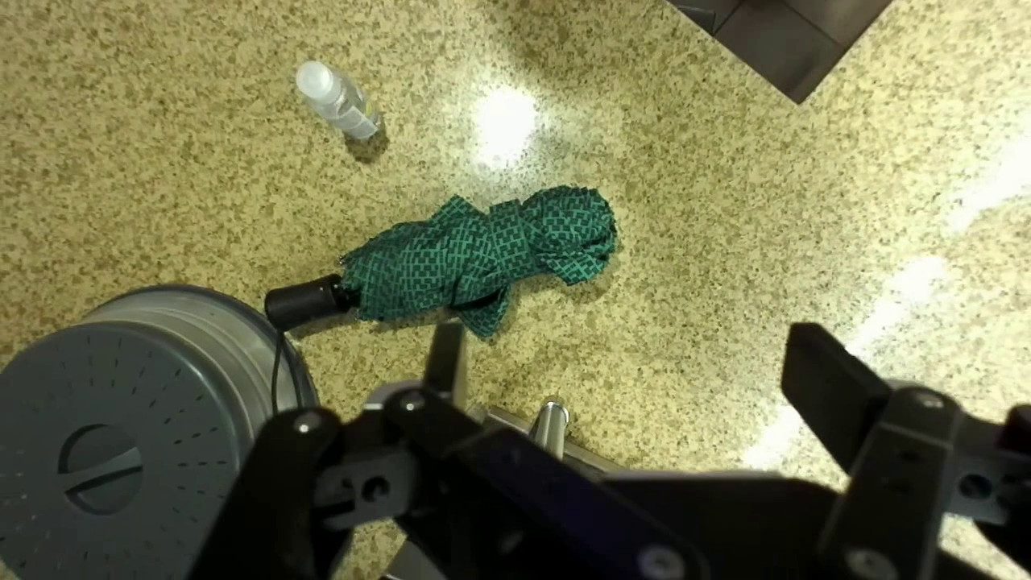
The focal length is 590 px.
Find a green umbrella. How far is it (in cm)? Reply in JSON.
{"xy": [445, 263], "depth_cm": 42.5}
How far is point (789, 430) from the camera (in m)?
0.462
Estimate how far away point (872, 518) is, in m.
0.079
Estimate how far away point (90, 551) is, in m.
0.427
